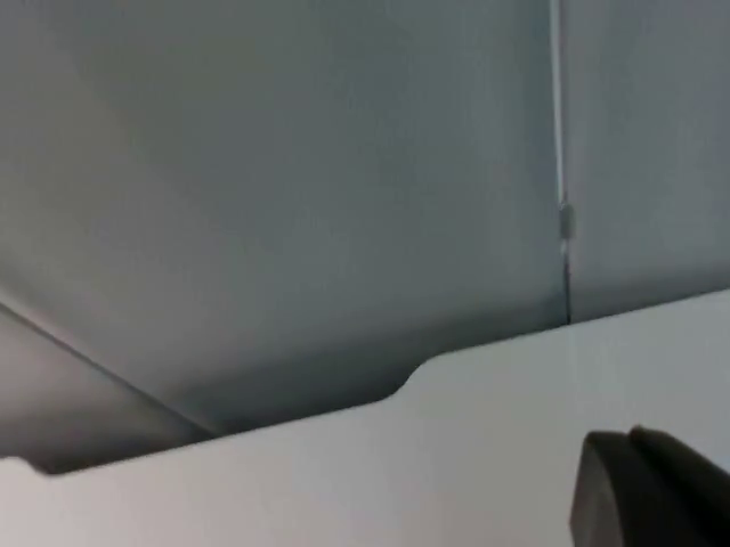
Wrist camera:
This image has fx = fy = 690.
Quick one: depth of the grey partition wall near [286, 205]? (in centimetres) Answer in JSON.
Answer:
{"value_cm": 46.8}
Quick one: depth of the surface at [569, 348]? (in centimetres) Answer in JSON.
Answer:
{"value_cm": 59.6}
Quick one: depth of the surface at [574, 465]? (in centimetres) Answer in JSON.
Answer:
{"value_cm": 55.4}
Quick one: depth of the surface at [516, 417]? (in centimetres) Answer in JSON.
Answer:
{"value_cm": 58.5}
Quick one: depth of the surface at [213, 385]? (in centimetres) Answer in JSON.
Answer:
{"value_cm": 68.8}
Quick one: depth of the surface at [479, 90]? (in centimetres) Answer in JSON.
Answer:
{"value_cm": 38.1}
